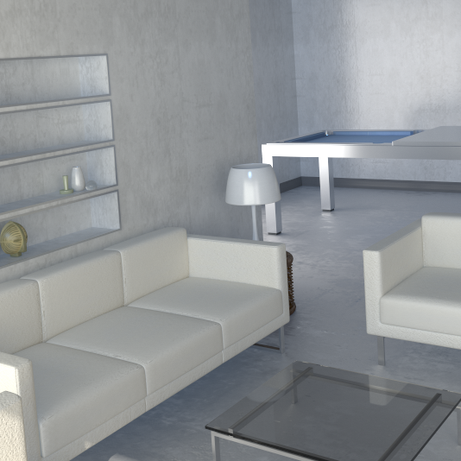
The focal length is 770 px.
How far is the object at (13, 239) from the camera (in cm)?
381.9
